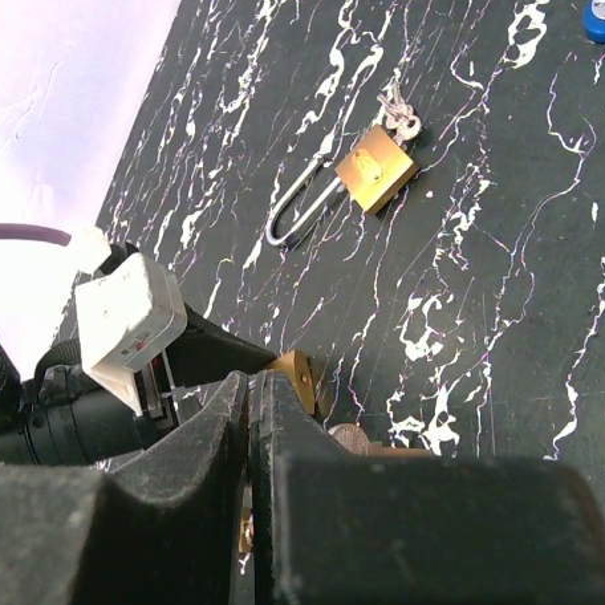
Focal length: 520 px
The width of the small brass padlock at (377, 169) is 4.5 centimeters.
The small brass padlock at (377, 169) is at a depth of 35.5 centimeters.
